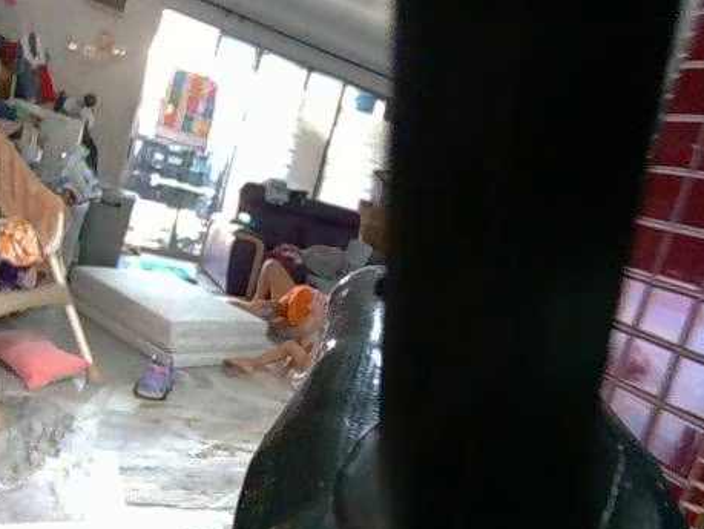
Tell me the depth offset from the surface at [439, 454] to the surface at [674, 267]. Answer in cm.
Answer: Around 45.1 centimetres, I think.
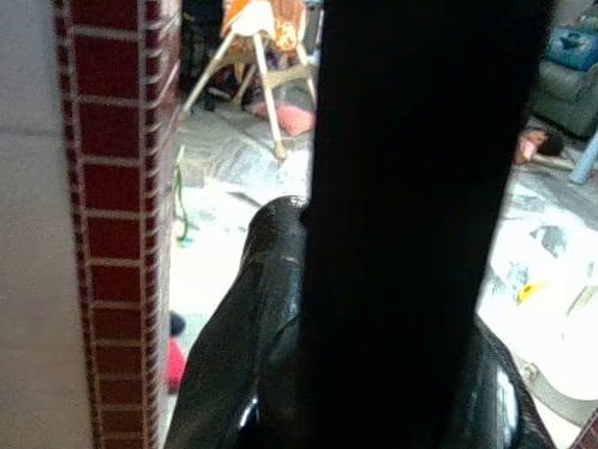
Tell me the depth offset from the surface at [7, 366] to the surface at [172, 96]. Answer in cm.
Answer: Around -8.2 centimetres, I think.
